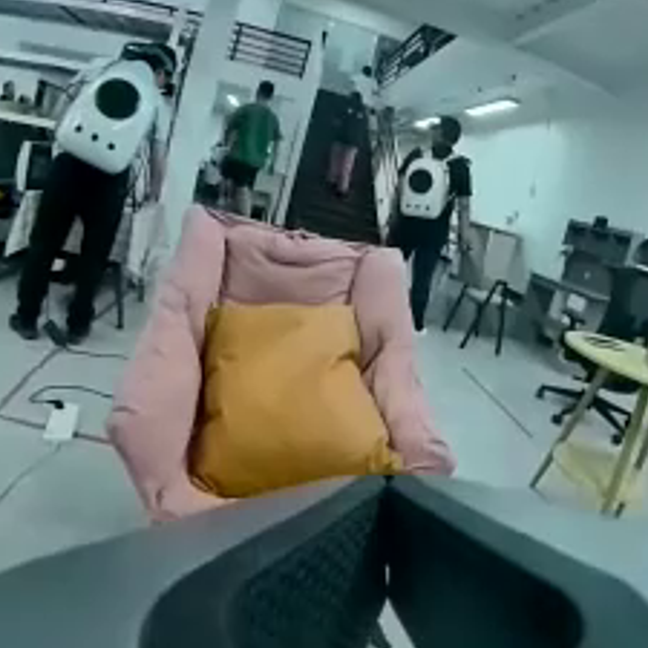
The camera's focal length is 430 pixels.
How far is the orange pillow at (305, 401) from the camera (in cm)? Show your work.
Physical span ≈ 34.0 cm
Endpoints: (203, 401), (372, 401)
Span in the image = 372 − 203 = 169 px
Distance from the camera = focal length × physical span / span in the image = 430 × 34.0 / 169 = 86.5 cm
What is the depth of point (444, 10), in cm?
341.5
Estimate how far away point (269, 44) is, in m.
5.10
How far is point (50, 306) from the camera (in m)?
1.98
